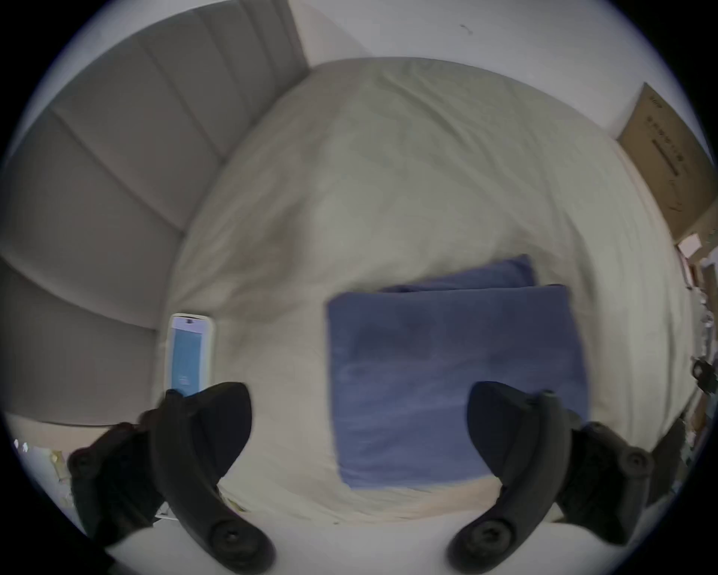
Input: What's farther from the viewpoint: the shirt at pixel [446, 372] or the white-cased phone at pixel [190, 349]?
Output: white-cased phone
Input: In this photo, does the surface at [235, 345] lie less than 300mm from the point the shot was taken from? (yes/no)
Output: yes
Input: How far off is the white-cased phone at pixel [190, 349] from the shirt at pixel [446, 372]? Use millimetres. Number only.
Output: 279
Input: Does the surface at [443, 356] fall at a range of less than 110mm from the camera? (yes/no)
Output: no
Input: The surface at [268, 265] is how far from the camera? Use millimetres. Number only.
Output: 218
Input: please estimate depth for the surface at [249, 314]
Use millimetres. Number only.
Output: 203
